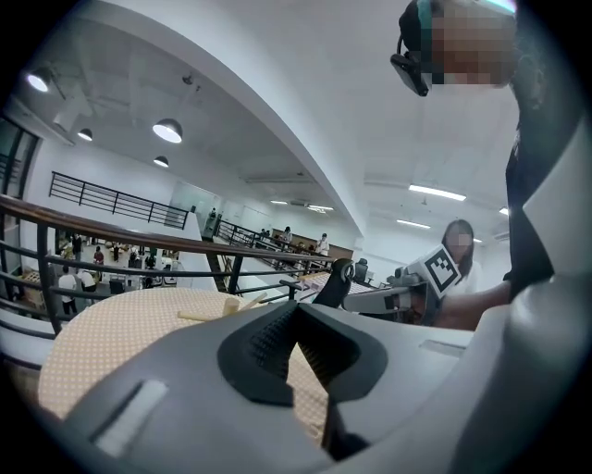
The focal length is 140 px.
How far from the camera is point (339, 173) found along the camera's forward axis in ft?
7.75

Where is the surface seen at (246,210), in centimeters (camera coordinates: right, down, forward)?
(-243.2, -120.3, 662.5)

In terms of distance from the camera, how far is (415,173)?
2856 millimetres

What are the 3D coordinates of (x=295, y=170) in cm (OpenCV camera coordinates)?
(-0.7, -238.9, 491.6)

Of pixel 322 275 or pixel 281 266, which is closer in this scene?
pixel 322 275

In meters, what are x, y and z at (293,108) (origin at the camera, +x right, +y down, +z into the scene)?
(-0.020, -1.275, 1.123)

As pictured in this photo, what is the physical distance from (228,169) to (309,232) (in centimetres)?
498.6

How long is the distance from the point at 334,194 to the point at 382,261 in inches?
186.29

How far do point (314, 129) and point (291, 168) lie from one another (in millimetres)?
3501

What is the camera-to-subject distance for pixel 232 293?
115.4 centimetres

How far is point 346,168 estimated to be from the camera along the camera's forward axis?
104.09 inches

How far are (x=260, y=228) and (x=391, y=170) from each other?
5880 mm

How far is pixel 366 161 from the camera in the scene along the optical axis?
3292 mm

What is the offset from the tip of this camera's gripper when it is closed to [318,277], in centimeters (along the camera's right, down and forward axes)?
(32.5, 56.4, 185.3)

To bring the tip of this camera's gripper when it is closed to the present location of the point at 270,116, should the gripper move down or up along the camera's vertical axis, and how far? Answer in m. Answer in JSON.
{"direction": "up", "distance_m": 1.094}

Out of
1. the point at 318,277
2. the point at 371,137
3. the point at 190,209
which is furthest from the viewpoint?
the point at 190,209

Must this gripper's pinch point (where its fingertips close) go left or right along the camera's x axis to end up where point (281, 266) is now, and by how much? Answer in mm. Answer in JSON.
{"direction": "left", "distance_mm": 439}

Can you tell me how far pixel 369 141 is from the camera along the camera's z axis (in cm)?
260.1

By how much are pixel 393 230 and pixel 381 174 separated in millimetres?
3154

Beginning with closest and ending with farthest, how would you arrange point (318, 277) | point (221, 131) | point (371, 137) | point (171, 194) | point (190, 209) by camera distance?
point (318, 277) < point (371, 137) < point (221, 131) < point (171, 194) < point (190, 209)

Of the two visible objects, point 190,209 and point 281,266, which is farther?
point 190,209

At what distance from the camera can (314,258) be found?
87.17 inches

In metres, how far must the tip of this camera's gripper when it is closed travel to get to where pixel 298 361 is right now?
0.56

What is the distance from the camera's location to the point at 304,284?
1668 millimetres

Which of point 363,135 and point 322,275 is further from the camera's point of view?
point 363,135

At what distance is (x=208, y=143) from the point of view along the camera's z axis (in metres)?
4.10

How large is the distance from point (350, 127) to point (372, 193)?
2810 millimetres
